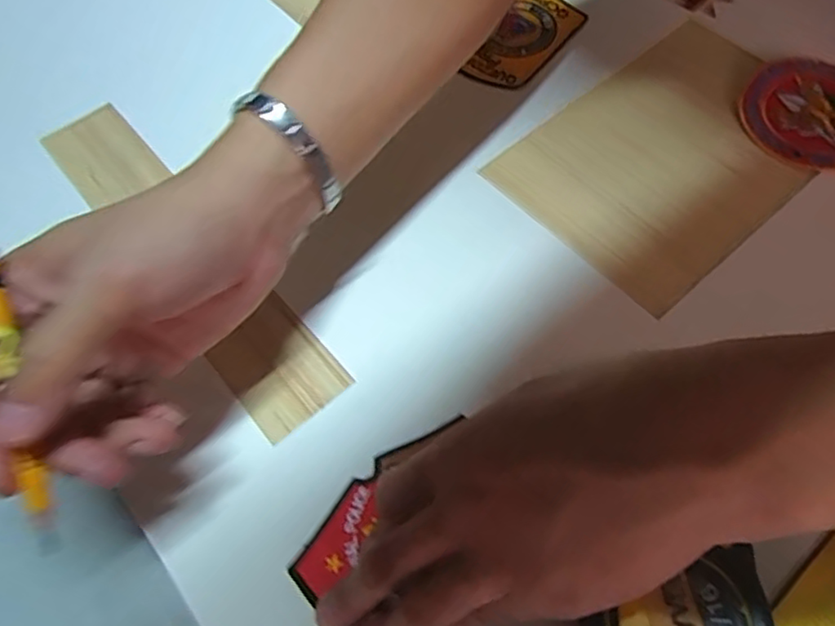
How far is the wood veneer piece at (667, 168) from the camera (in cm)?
37.5
